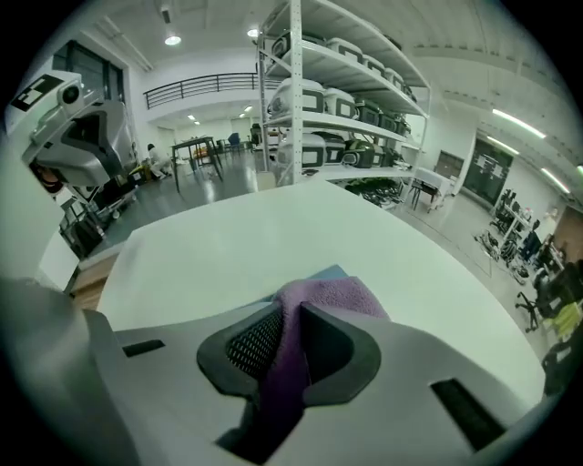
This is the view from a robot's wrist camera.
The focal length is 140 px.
Relative to the camera, the notebook at [332, 270] sits at a depth of 15.6 centimetres.
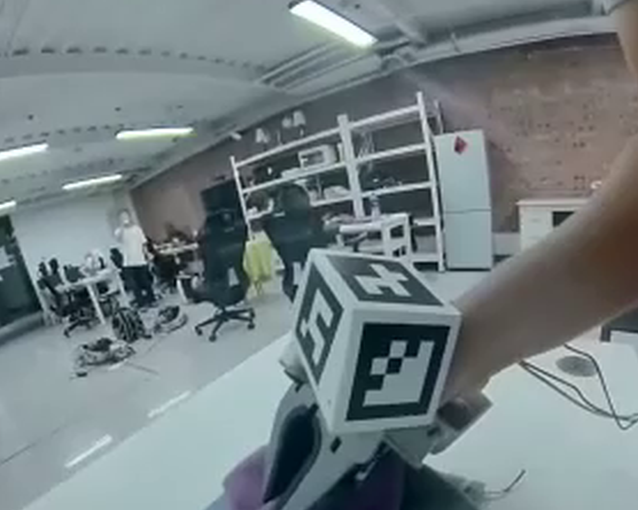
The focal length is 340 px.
Relative to the camera, the cloth at [242, 492] sits at a depth of 23.7 centimetres.
